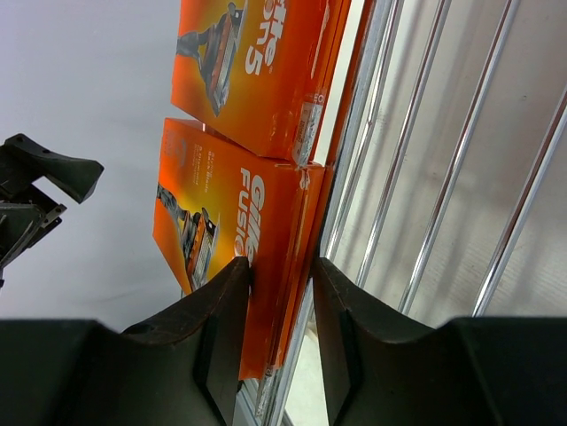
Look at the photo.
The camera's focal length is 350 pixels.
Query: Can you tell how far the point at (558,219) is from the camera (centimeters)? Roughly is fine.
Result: 23 centimeters
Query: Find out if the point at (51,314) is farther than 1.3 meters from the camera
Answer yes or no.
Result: no
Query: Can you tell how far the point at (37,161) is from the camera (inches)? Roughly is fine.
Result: 15 inches
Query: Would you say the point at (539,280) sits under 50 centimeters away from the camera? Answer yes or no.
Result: yes
